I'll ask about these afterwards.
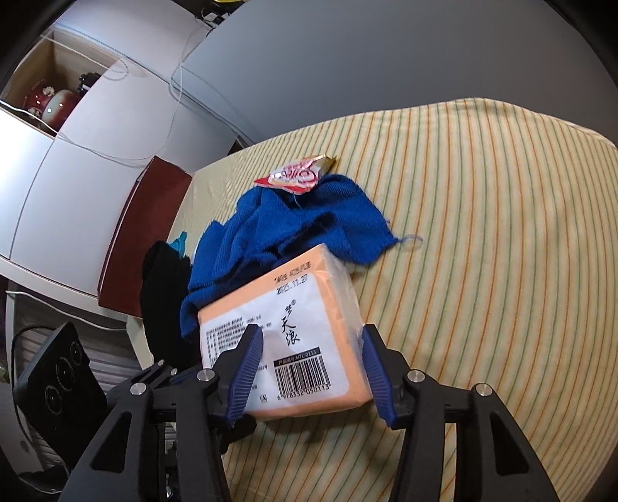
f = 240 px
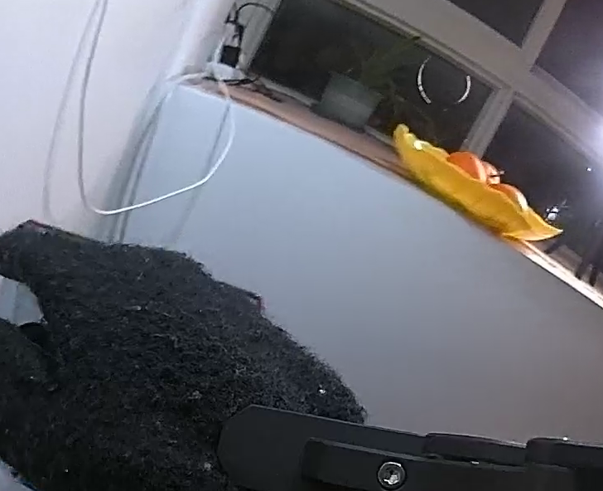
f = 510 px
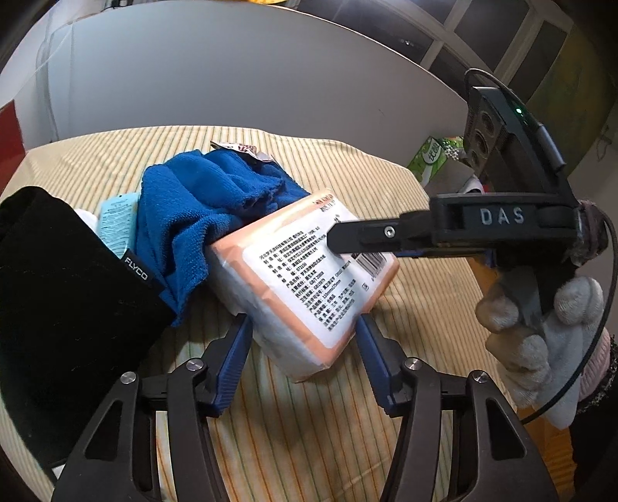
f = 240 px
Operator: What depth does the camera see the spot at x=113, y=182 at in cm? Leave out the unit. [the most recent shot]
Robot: 15.9
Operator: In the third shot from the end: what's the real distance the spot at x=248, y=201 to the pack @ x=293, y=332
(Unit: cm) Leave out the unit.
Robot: 13.2
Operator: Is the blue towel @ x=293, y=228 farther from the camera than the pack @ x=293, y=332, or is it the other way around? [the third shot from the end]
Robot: blue towel
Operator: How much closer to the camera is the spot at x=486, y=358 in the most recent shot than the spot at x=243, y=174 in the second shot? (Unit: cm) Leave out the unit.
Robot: 43.6
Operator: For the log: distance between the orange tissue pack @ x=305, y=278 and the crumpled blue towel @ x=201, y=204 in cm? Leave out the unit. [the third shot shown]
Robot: 7.2
